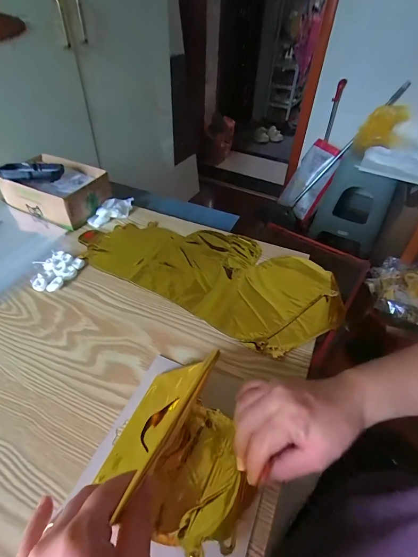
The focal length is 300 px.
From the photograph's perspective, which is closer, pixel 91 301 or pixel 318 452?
pixel 318 452

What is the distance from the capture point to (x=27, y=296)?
45.3 cm

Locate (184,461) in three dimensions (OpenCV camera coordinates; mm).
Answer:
(-25, 185, 302)

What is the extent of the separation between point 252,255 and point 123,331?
0.267m

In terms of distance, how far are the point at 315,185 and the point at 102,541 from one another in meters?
2.218

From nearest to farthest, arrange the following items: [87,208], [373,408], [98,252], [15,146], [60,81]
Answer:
[373,408] < [98,252] < [87,208] < [60,81] < [15,146]

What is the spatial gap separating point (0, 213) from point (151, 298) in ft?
1.359

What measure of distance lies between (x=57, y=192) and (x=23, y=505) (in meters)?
0.503

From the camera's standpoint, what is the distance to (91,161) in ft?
3.441

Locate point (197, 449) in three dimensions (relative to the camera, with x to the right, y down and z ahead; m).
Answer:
(-0.012, 0.178, 0.309)

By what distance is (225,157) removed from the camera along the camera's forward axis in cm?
253.1

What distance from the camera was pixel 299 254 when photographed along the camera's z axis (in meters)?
0.544

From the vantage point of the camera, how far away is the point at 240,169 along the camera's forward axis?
2606 millimetres

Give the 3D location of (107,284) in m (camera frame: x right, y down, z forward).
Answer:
(-0.164, 0.009, 0.481)

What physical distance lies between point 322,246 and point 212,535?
3.036 feet

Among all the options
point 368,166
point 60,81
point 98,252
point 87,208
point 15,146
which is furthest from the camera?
point 368,166

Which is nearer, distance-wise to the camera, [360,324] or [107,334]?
[107,334]

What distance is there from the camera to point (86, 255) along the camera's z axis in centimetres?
52.8

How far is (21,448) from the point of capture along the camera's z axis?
308 millimetres

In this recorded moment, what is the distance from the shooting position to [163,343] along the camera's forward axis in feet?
1.317

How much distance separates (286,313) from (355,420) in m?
0.197

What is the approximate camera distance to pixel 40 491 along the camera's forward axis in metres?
0.282

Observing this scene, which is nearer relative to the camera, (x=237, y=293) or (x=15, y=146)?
(x=237, y=293)
